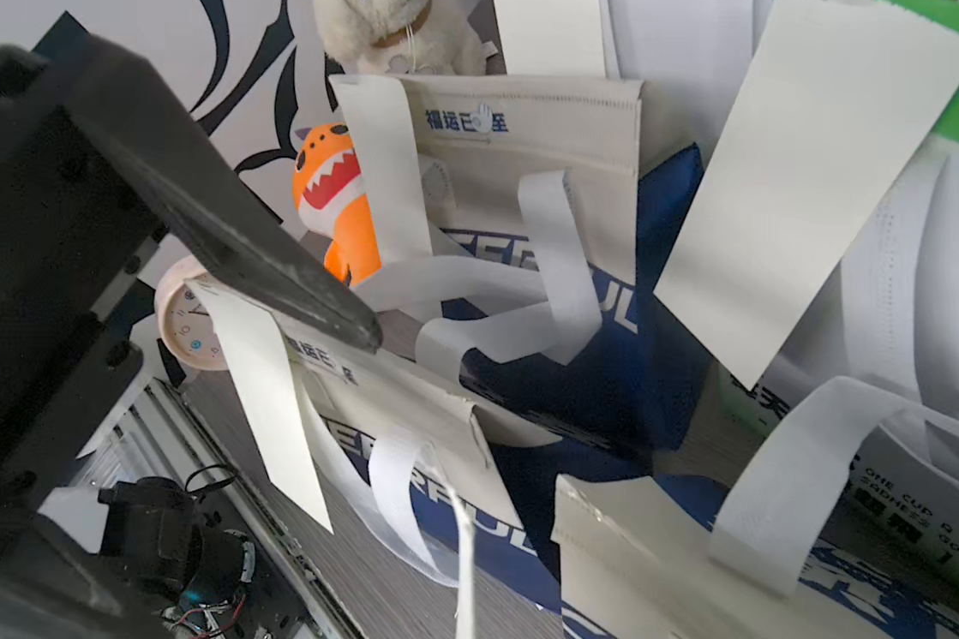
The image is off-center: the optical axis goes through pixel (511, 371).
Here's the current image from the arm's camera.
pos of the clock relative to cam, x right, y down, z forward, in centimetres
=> (-32.5, -5.9, 60.5)
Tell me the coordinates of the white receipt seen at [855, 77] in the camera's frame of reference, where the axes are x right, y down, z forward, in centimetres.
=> (12.3, -9.3, 19.3)
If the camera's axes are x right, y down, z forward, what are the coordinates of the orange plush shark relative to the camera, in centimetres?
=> (-16.9, -18.1, 60.6)
